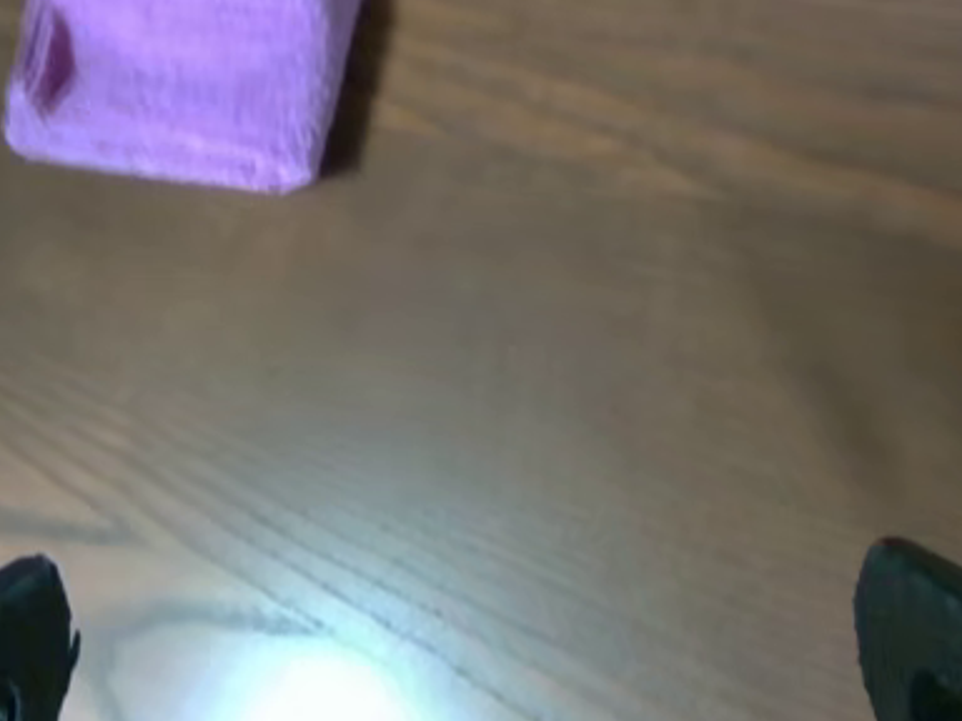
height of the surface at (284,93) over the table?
It's 3.1 cm up.
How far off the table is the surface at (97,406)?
It's 0.0 cm up.
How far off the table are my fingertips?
The drop is 16.8 cm.
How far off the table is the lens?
The camera is at 26.4 cm.
